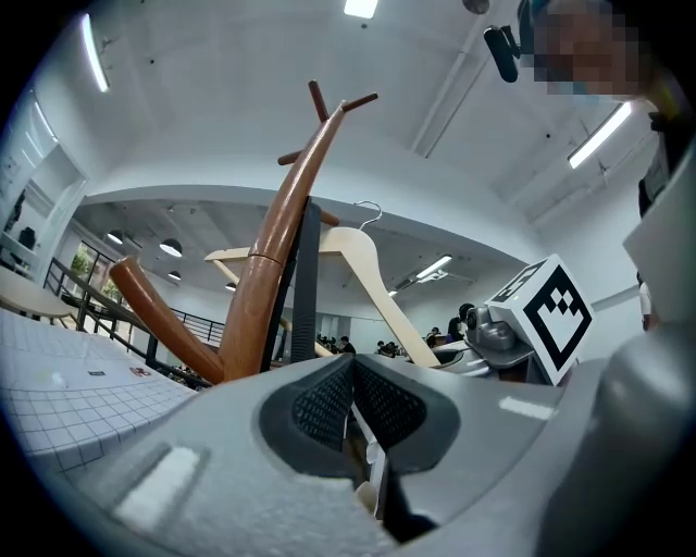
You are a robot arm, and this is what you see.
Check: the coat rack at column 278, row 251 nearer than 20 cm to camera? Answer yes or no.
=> Yes.
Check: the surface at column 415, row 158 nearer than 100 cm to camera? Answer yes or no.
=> No.
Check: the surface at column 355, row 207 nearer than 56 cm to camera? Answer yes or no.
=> No.
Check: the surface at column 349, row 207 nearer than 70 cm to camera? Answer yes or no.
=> No.
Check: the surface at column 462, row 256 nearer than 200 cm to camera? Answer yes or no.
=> No.
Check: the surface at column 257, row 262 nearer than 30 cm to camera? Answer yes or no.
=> Yes.
